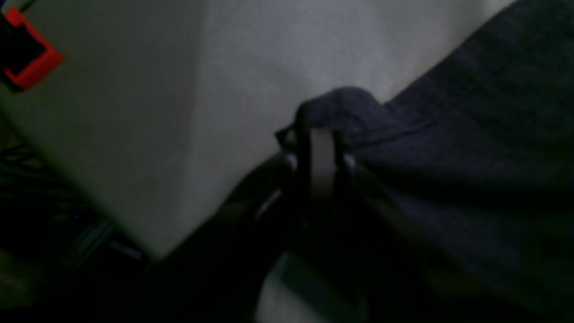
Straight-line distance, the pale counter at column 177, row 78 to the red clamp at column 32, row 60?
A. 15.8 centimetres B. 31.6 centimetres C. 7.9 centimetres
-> C.
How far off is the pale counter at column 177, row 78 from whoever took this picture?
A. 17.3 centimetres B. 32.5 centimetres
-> A.
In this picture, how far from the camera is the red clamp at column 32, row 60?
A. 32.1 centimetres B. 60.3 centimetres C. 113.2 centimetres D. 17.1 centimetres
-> D.
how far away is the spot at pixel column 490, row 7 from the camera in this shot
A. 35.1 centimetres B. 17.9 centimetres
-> B.
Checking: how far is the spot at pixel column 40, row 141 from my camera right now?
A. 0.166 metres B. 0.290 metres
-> A.
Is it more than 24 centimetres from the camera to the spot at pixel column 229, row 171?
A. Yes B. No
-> B.
